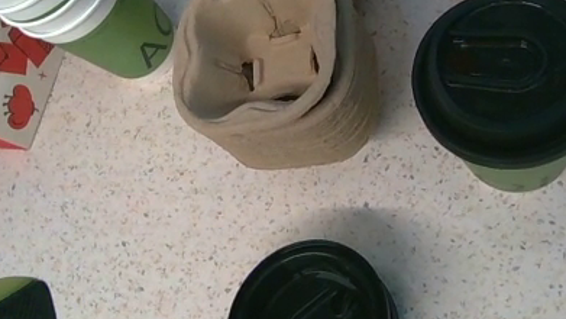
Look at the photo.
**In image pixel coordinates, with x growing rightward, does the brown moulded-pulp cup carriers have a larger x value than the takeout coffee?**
no

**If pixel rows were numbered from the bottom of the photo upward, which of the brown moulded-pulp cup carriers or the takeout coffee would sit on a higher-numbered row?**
the brown moulded-pulp cup carriers

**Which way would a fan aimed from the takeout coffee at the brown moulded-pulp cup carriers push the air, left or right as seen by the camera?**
left

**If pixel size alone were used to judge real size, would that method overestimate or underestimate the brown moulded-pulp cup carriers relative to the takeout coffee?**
underestimate

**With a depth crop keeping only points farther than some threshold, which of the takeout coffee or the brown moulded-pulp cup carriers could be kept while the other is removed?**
the brown moulded-pulp cup carriers

